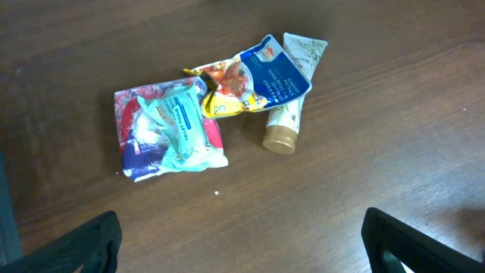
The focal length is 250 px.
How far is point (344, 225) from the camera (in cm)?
36.6
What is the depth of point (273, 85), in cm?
36.7
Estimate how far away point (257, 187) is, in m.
0.372
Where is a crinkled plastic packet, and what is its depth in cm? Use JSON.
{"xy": [260, 79], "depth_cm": 37.9}
